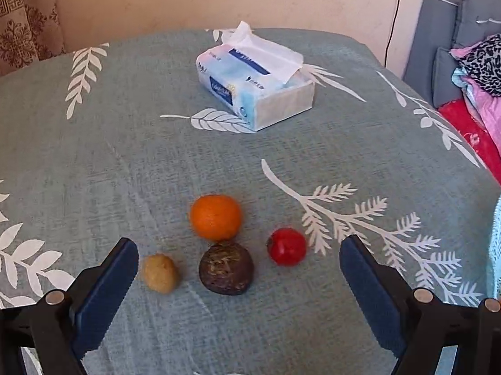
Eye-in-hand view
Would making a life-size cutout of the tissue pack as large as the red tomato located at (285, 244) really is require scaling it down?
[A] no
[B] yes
B
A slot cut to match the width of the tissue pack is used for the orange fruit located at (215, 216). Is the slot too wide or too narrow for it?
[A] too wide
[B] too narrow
A
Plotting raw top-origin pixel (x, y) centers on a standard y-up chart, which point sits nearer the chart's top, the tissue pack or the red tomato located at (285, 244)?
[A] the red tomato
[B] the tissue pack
A
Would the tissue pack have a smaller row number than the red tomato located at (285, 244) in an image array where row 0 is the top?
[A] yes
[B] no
A
